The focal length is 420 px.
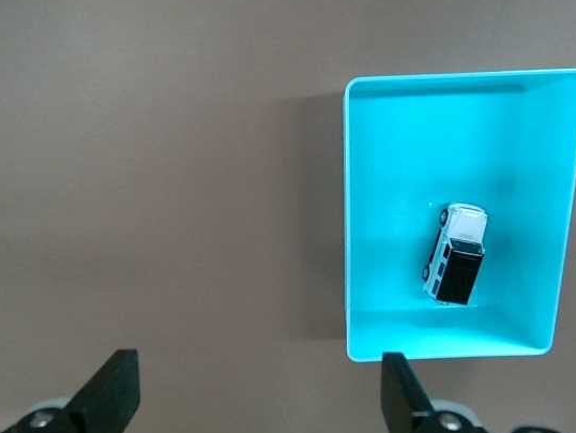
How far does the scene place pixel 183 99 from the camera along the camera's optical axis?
507mm

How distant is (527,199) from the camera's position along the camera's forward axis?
50.2cm

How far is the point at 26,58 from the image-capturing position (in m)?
0.50

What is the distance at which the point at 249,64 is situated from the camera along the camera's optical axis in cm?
49.5

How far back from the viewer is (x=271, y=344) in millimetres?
599

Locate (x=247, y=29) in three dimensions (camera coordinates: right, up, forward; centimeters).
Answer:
(-4.7, 22.1, 48.5)

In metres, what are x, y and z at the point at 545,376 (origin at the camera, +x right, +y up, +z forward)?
(0.382, -0.237, 0.609)

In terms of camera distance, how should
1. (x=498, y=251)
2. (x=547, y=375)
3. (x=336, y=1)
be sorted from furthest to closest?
(x=547, y=375) > (x=498, y=251) > (x=336, y=1)

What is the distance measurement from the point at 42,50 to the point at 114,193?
18.9cm

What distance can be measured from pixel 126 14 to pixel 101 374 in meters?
0.47

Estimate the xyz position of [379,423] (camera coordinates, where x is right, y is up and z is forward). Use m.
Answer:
(0.140, -0.318, 0.635)

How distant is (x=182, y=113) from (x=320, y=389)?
0.44 metres

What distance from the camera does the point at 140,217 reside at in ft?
1.80

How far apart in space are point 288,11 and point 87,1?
0.24 meters

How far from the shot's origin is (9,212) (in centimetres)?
55.0

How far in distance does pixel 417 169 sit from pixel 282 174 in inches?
6.80

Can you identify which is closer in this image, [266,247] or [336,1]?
[336,1]

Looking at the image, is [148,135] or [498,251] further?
[498,251]

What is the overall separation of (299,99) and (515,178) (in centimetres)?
29.3

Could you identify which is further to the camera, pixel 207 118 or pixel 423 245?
pixel 423 245

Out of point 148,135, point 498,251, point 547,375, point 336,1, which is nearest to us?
point 336,1

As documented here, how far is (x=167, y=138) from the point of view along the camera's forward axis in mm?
521

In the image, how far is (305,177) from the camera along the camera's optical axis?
0.53 metres
